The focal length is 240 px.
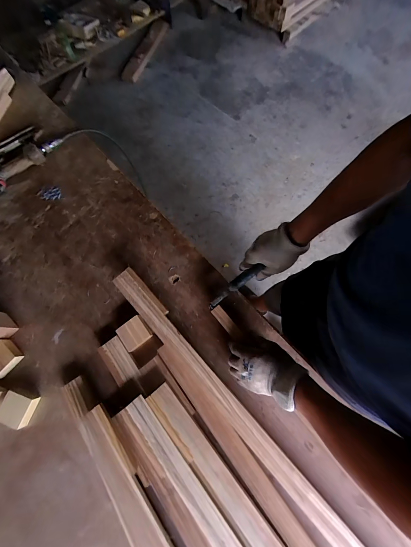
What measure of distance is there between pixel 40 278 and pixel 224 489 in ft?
2.048

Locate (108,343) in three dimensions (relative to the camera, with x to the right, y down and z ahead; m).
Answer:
(-0.225, 0.158, 0.560)

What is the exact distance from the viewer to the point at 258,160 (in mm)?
1437

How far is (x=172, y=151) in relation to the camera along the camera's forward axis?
1.478 meters

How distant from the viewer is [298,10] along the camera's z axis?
4.274 feet

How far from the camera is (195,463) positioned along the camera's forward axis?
475 millimetres

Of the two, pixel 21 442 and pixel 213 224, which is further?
pixel 213 224

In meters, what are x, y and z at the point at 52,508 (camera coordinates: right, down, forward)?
(-0.299, 0.456, 0.491)

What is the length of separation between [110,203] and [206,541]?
769mm

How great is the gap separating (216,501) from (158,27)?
2289mm

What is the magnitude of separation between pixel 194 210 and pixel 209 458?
121.6cm

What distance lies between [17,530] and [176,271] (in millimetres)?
588

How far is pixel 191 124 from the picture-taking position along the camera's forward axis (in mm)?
1505

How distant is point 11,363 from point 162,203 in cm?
113.1

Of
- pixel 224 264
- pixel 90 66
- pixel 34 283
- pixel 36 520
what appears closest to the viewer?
pixel 36 520

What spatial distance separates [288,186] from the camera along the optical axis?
1.420 meters

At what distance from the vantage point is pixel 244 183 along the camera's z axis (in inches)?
56.69

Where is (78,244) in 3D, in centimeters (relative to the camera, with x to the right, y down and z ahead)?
(-34.8, -8.5, 64.6)

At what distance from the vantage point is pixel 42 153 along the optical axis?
0.675 m

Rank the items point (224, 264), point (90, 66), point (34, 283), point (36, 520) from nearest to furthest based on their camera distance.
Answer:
1. point (36, 520)
2. point (34, 283)
3. point (224, 264)
4. point (90, 66)

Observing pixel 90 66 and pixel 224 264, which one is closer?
pixel 224 264

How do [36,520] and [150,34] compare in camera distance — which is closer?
[36,520]

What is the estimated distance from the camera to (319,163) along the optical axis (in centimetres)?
138.5
